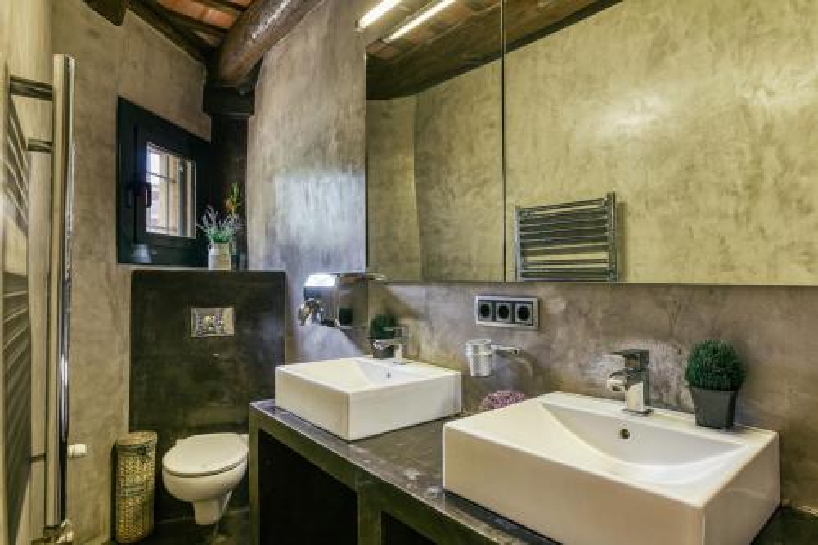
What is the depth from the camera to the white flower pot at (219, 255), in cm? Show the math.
Opposite edges: (219, 242), (219, 270)
True size across the view ≈ 17.9 cm
Apparent size = 270 - 242 = 28 px
Focal length ≈ 460 px
Distance = focal length * true size / apparent size = 460 * 17.9 / 28 = 294.1 cm
